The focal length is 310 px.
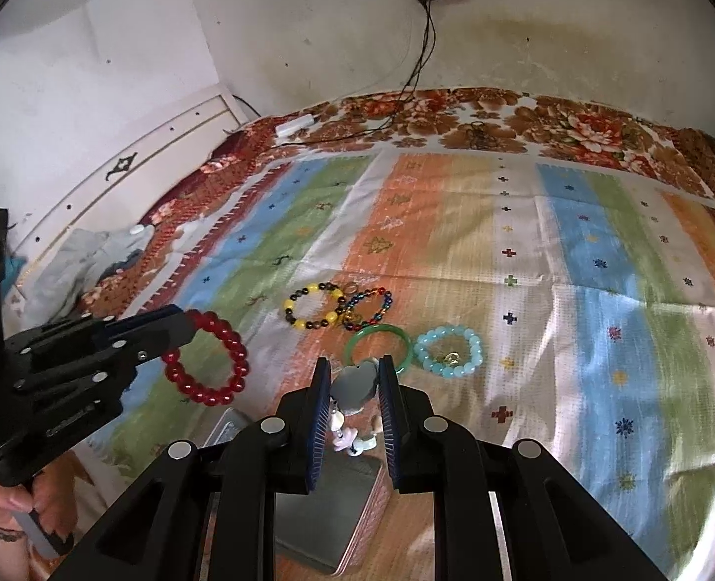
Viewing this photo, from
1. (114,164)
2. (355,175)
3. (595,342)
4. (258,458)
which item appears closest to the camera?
(258,458)

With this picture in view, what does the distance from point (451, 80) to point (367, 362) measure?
1.040 m

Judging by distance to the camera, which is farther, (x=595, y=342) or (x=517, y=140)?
(x=517, y=140)

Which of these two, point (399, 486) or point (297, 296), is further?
point (297, 296)

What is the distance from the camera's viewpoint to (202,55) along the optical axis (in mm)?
911

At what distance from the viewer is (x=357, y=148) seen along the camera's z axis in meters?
0.758

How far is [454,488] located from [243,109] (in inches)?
58.16

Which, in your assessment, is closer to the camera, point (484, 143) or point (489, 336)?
point (489, 336)

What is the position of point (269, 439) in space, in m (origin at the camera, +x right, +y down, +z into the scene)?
(-0.023, 0.039, 0.070)

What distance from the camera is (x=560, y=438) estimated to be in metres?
0.205

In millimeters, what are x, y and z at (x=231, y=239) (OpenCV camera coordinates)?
(-249, -101, 565)

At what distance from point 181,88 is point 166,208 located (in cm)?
60.8

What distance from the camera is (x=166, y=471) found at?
0.174 feet

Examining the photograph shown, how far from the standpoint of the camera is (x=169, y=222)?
699 mm

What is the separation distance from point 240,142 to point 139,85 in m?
0.500

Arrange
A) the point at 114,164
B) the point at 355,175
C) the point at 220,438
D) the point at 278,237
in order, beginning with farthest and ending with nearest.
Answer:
the point at 114,164 → the point at 355,175 → the point at 278,237 → the point at 220,438

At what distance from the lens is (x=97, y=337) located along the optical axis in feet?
0.391

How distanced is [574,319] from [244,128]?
4.060 ft

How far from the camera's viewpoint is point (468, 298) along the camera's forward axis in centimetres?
34.6

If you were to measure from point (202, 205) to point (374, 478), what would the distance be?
0.781 meters

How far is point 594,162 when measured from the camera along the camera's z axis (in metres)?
0.532

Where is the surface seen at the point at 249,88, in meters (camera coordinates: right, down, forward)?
(-0.467, -0.877, 1.052)

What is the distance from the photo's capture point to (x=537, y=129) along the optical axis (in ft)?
2.140
